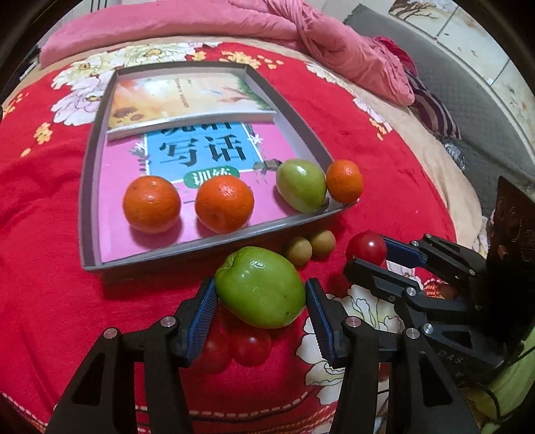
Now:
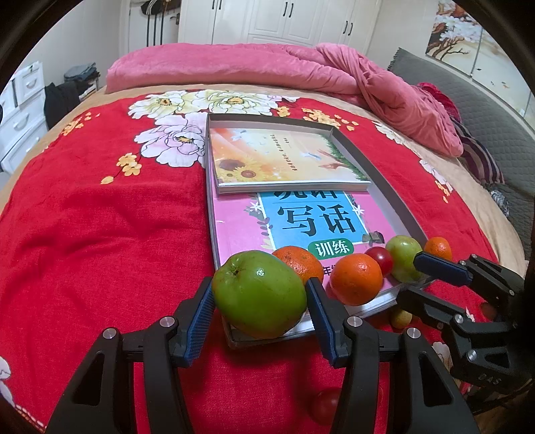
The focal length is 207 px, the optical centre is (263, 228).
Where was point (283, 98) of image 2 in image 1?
[204, 45]
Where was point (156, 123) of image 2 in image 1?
[72, 88]
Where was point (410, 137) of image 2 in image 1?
[352, 80]
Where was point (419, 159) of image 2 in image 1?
[353, 97]
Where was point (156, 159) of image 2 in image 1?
[64, 122]
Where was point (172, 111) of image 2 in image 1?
[89, 73]
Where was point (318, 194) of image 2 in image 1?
[209, 127]
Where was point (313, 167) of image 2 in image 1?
[209, 102]
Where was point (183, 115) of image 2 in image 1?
[97, 76]
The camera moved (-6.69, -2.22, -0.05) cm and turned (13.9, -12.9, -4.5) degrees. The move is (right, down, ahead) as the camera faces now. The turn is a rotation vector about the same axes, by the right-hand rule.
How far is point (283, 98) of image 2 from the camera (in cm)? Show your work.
In image 1: (204, 45)
Lens distortion: too large to triangulate
Depth by eye ≈ 41.2 cm
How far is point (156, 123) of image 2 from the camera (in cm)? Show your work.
In image 1: (72, 88)
Lens distortion: too large to triangulate
Depth by eye ≈ 26.7 cm
